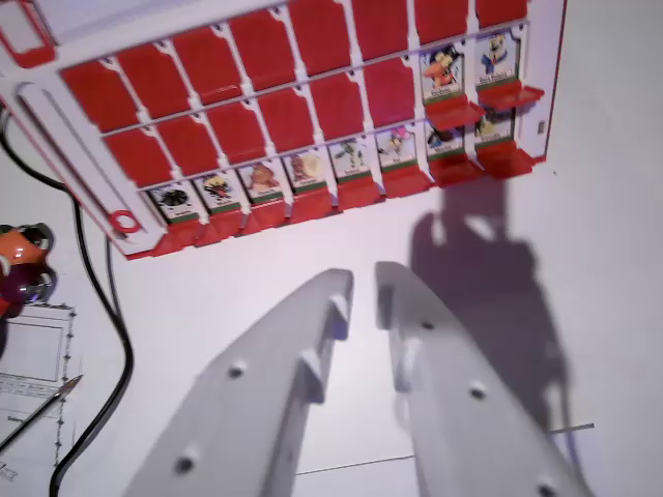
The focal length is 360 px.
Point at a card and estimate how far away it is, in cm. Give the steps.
Location: (440, 64)
Opposite edges: (440, 48), (443, 99)
Apparent span = sqrt((443 - 440)**2 + (99 - 48)**2) = 51 px
True span ~ 2.8 cm
Depth = focal length * true span / apparent span = 360 * 2.8 / 51 = 19.8 cm
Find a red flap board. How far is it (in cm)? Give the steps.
Location: (205, 56)
Opposite edges: (187, 73), (232, 56)
Apparent span = sqrt((232 - 187)**2 + (73 - 56)**2) = 48 px
True span ~ 2.6 cm
Depth = focal length * true span / apparent span = 360 * 2.6 / 48 = 19.5 cm
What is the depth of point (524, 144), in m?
0.234
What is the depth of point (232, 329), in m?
0.264
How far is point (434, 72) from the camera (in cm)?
20.7
